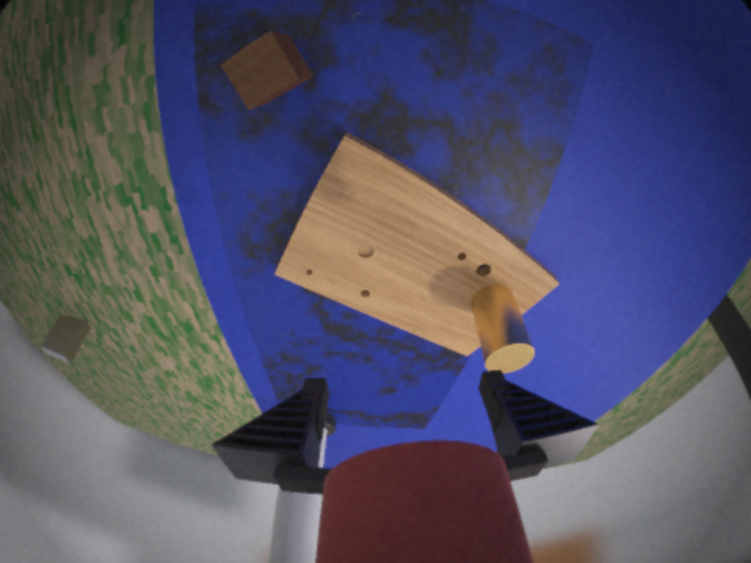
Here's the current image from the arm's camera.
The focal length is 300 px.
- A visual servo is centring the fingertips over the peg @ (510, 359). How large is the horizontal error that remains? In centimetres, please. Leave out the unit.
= 9
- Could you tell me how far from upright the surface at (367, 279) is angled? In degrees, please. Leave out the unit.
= 90
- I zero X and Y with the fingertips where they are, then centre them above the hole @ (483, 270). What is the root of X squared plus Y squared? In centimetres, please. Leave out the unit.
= 7
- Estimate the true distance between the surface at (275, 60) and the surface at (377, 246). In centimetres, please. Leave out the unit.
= 14
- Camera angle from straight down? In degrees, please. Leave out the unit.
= 41
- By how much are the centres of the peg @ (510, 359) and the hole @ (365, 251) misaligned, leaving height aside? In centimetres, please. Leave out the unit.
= 11
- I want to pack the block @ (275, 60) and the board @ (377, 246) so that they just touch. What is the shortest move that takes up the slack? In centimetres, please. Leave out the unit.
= 4
